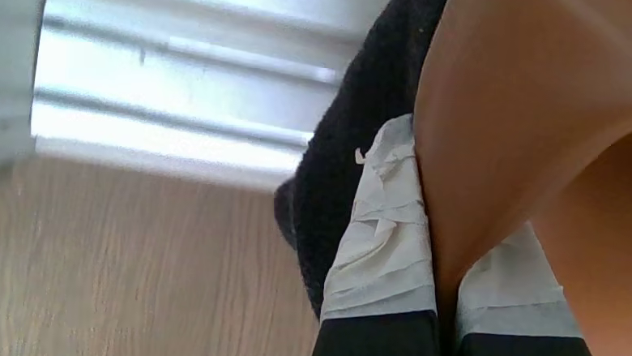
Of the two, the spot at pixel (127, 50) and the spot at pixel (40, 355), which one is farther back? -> spot at pixel (40, 355)
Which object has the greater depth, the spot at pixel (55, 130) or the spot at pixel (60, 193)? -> spot at pixel (60, 193)
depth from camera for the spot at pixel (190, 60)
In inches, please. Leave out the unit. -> 12.5
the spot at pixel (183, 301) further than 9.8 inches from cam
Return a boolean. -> true
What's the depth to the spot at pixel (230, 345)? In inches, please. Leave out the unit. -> 17.5
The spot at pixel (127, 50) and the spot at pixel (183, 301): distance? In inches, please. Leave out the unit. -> 8.2
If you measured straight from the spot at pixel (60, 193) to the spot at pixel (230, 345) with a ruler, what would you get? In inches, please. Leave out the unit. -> 6.9
